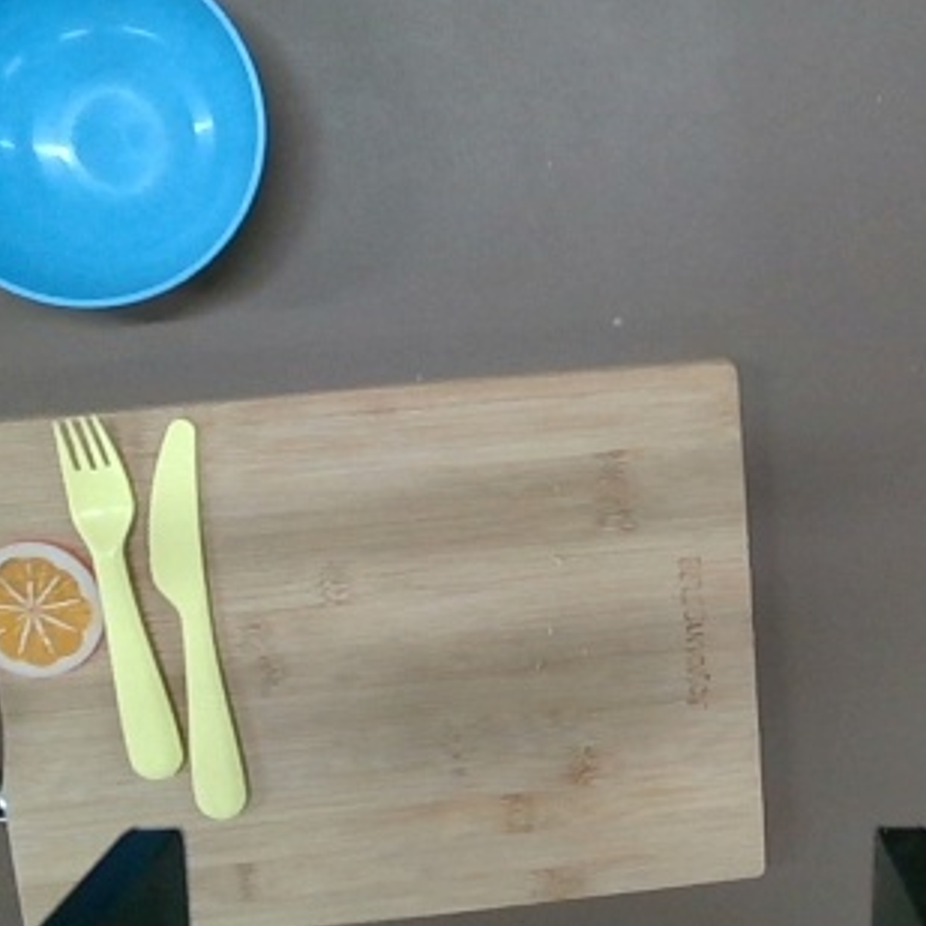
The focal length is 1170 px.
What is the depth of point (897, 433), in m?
0.52
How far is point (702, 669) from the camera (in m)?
0.51
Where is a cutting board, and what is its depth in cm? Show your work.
Position in the image: (480, 582)
Edges: (354, 390), (398, 915)
Apparent size = √((398 - 354)² + (915 - 390)²) = 527 px
Physical size ≈ 23.6 cm
Distance from the camera = focal length · physical size / apparent size = 1170 · 23.6 / 527 = 52.4 cm
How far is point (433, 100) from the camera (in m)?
0.48
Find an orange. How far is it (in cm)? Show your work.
Position in the image: (34, 618)
Edges: (32, 543), (32, 675)
Apparent size = 675 - 543 = 132 px
Physical size ≈ 5.6 cm
Distance from the camera = focal length · physical size / apparent size = 1170 · 5.6 / 132 = 49.6 cm
